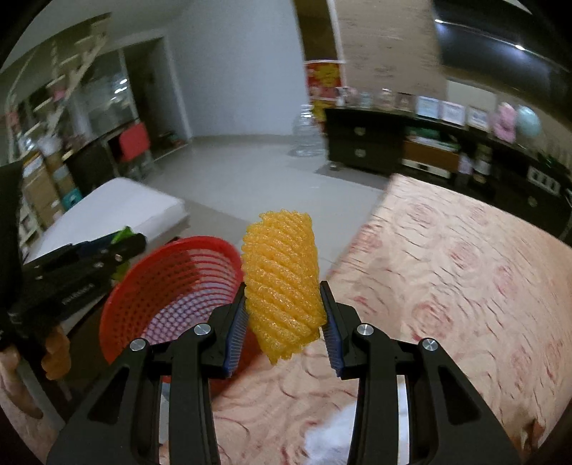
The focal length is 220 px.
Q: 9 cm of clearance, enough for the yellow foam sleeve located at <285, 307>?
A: Yes.
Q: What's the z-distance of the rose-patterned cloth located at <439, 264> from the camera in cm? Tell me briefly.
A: The camera sees the rose-patterned cloth located at <439, 264> at a depth of 26.2 cm.
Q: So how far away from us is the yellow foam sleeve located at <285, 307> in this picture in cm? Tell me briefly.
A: The yellow foam sleeve located at <285, 307> is at a depth of 9.9 cm.
